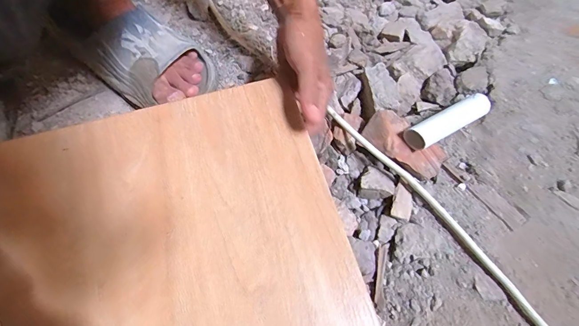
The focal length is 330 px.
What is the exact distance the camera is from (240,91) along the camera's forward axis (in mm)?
390

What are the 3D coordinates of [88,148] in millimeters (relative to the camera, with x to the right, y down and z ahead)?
(-216, -15, 352)

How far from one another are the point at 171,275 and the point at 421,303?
0.26 meters

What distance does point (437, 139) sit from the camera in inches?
17.28

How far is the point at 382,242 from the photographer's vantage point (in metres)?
0.40

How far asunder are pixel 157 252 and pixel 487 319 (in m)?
0.35

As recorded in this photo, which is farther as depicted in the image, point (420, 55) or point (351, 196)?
point (420, 55)

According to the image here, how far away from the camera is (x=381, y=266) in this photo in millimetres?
388

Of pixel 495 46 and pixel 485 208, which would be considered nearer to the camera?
pixel 485 208

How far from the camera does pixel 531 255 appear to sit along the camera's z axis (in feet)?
1.23

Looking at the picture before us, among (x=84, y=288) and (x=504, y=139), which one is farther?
(x=504, y=139)

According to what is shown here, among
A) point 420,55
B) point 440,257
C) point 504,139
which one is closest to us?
point 440,257

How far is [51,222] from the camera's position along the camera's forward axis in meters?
0.32

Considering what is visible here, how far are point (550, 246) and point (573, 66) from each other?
0.27m

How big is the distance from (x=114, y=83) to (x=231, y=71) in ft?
0.55

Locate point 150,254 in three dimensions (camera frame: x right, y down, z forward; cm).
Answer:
(-12.9, 8.5, 30.5)

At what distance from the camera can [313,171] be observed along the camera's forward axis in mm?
343

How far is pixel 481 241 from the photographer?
0.39 metres

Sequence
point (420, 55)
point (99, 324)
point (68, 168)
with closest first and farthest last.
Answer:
point (99, 324), point (68, 168), point (420, 55)

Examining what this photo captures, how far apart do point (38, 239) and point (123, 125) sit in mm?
139

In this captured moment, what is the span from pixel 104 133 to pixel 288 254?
0.792 ft

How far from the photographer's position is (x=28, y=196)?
33.3 cm

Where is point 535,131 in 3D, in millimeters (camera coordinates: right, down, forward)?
(317, -41, 422)
